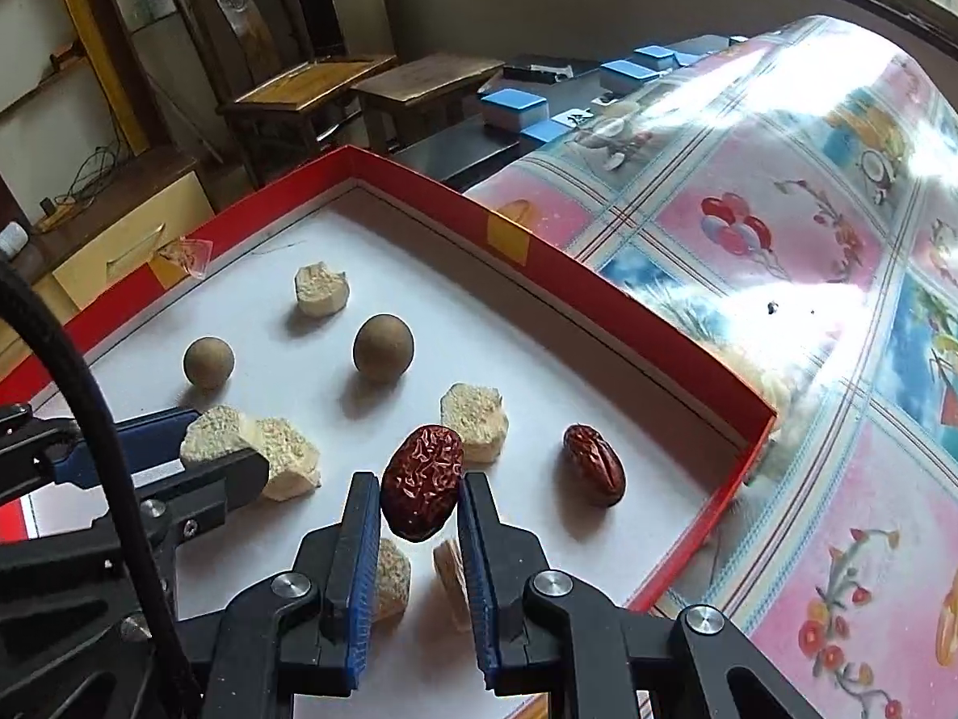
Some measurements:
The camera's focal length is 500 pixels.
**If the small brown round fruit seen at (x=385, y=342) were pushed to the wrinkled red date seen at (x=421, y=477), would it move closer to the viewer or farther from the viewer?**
closer

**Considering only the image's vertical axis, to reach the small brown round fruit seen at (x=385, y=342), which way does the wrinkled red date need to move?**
up

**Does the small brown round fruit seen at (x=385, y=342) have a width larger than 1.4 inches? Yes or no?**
no

